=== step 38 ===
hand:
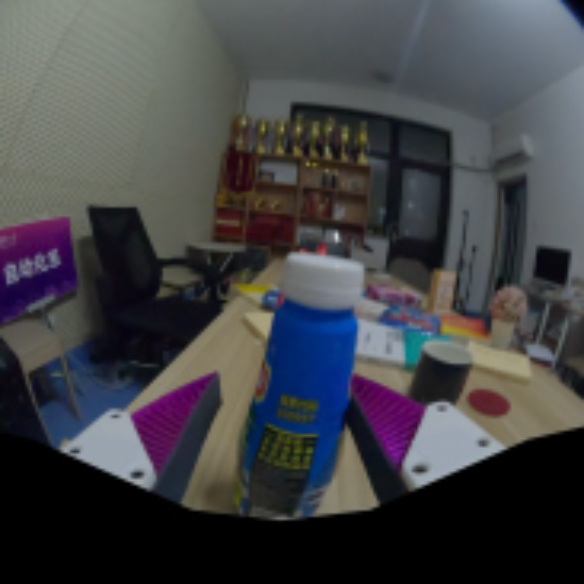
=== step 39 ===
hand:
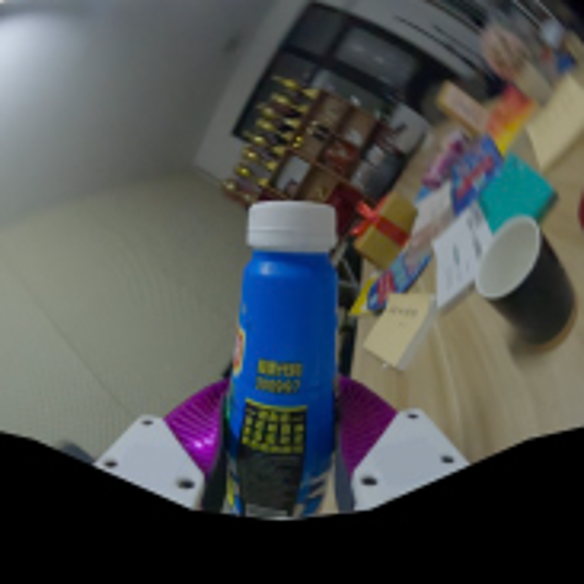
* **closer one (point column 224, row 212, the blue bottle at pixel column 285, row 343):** The blue bottle at pixel column 285, row 343.
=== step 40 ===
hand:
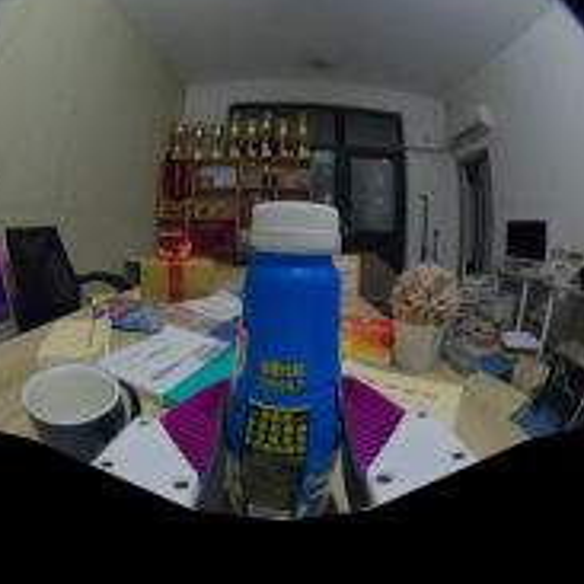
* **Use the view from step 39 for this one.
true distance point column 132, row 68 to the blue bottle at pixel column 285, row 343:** 278.0 cm.
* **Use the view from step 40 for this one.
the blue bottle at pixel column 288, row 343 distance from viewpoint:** 9.3 cm.
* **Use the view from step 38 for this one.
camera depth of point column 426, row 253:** 359.3 cm.
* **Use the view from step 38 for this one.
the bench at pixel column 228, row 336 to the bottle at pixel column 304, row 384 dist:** 46.4 cm.
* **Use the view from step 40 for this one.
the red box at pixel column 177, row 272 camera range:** 76.6 cm.
